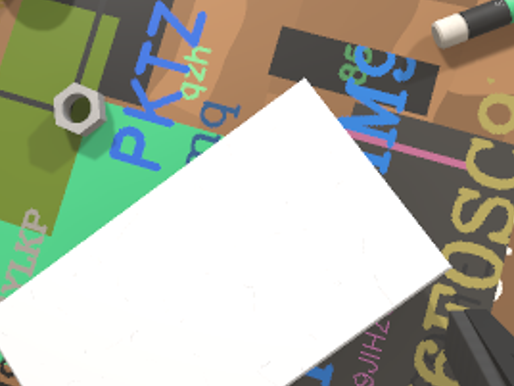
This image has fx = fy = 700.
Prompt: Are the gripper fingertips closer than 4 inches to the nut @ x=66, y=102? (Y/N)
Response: N

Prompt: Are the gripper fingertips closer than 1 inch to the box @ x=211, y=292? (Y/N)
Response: N

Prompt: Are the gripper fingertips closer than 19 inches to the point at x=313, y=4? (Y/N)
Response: Y

